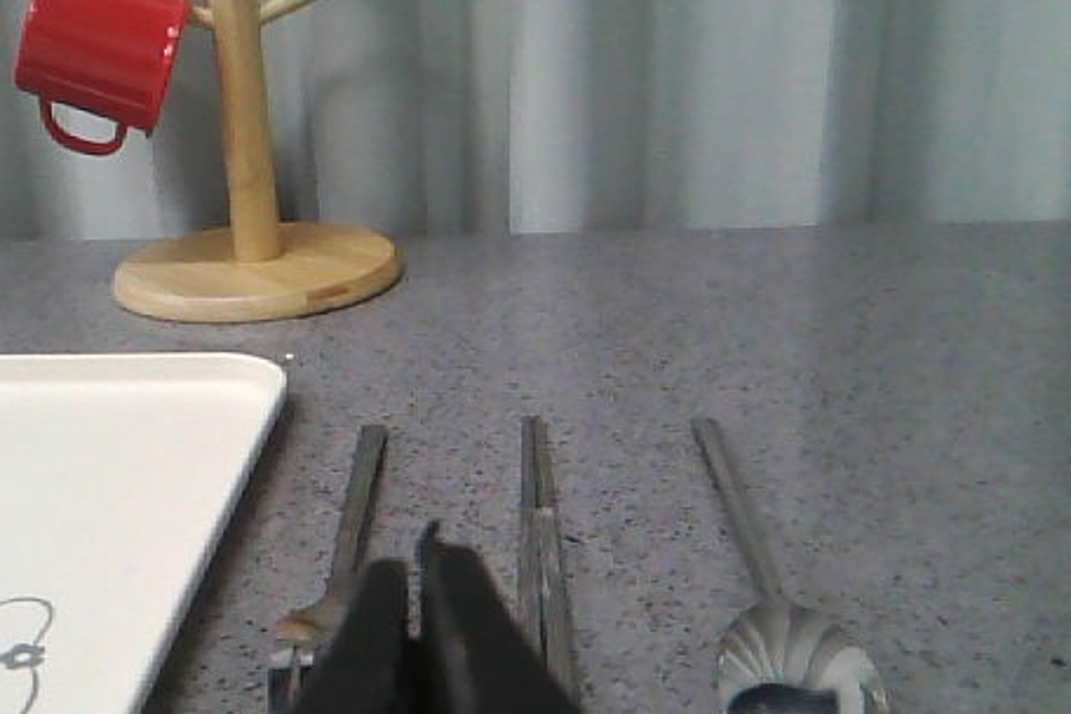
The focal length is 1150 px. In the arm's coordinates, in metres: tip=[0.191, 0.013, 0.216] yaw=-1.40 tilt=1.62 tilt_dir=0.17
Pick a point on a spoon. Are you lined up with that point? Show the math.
Spoon: pixel (799, 694)
Spot straight below the gripper: below the picture
Offset right in the picture ≈ 0.079 m
Offset up in the picture ≈ 0.126 m
Picture right, in the arm's axes = (cos(yaw), sin(yaw)) = (cos(-1.40), sin(-1.40)) = (0.170, -0.985)
Picture up, in the arm's axes = (-sin(yaw), cos(yaw)) = (0.985, 0.170)
Move = offset right × picture right + offset up × picture up = 0.079 × (0.170, -0.985) + 0.126 × (0.985, 0.170) = (0.138, -0.056) m
Target = tip + move = (0.191, 0.013) + (0.138, -0.056) = (0.329, -0.043) m
Length of the move = √(0.138² + (-0.056)²) = 0.149 m
Lined up (within 0.02 m)? 0.149 ≥ 0.02, so no
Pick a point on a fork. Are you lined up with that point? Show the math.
Fork: pixel (353, 513)
Spot straight below the gripper: below the picture
Offset right in the picture ≈ -0.029 m
Offset up in the picture ≈ 0.229 m
Picture right, in the arm's axes = (cos(yaw), sin(yaw)) = (cos(-1.40), sin(-1.40)) = (0.170, -0.985)
Picture up, in the arm's axes = (-sin(yaw), cos(yaw)) = (0.985, 0.170)
Move = offset right × picture right + offset up × picture up = -0.029 × (0.170, -0.985) + 0.229 × (0.985, 0.170) = (0.221, 0.067) m
Target = tip + move = (0.191, 0.013) + (0.221, 0.067) = (0.412, 0.080) m
Length of the move = √(0.221² + 0.067²) = 0.231 m
Lined up (within 0.02 m)? 0.231 ≥ 0.02, so no
